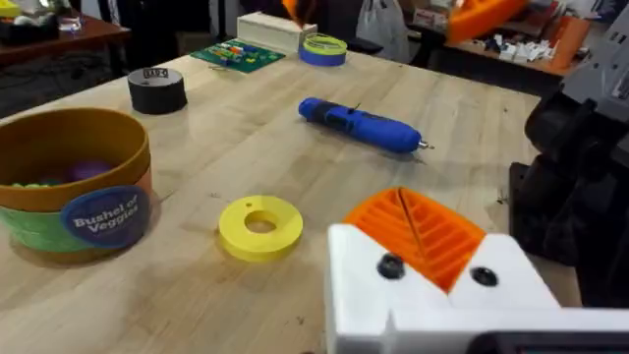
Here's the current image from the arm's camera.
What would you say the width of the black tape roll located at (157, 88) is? Roughly 8.5 centimetres.
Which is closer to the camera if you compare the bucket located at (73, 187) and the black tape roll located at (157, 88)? The bucket.
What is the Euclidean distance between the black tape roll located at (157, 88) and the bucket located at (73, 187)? Roughly 33.3 centimetres.
